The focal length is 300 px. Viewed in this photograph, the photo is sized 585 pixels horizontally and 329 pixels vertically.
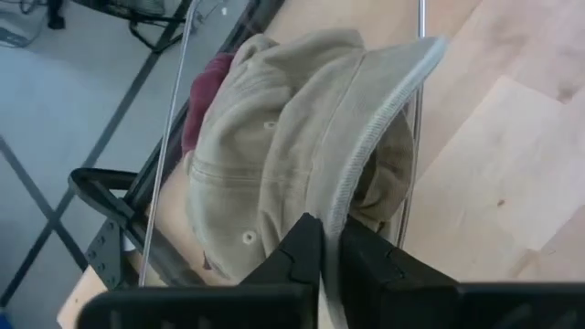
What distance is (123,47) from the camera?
4.600 ft

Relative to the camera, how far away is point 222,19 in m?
0.285

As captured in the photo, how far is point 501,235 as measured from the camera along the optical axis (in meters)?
0.211

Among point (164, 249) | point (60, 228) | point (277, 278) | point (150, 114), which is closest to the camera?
point (277, 278)

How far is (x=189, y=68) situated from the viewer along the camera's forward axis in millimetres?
295

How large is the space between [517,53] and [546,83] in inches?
1.12

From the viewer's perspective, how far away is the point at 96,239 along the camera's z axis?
1.006 feet

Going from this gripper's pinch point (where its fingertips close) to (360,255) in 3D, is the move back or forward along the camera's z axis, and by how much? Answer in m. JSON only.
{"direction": "back", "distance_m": 0.038}

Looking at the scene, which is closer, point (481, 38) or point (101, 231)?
point (481, 38)

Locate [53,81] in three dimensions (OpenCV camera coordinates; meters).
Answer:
(-1.281, -0.454, 1.553)

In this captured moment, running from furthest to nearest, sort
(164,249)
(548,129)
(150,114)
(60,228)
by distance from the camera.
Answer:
(60,228), (150,114), (164,249), (548,129)

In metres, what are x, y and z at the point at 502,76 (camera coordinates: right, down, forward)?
(0.150, -0.066, 0.212)

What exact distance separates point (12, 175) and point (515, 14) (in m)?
2.266

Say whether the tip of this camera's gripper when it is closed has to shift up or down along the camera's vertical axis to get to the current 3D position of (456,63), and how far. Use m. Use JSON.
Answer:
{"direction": "up", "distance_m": 0.097}

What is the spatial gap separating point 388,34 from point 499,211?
159 mm

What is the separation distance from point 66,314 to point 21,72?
76.21 inches

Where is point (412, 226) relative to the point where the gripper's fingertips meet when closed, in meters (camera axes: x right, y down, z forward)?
(0.082, 0.027, 0.121)

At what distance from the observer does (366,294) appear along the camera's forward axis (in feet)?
0.222

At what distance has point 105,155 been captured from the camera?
1422mm

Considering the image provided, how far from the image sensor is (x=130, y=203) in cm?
31.1

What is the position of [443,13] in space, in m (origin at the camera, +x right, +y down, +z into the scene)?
(0.114, -0.118, 0.225)

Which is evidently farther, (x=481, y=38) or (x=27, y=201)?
(x=27, y=201)

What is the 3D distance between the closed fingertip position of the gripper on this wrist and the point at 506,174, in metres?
0.175

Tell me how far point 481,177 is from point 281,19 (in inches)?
8.38

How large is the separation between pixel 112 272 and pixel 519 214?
0.363m

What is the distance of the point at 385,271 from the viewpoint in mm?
63

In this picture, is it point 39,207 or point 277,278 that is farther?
point 39,207
